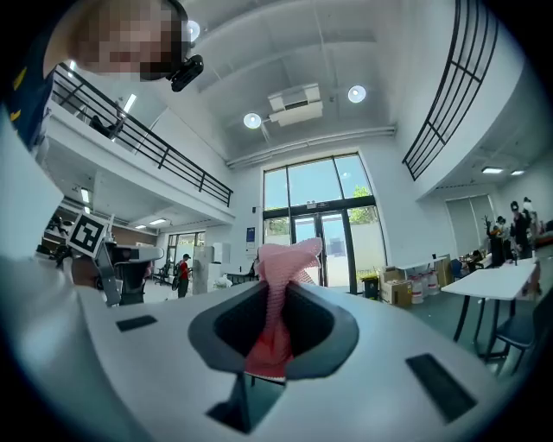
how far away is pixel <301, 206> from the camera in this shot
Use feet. 12.9
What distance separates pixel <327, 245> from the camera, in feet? 11.3
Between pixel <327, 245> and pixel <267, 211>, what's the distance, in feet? 7.0
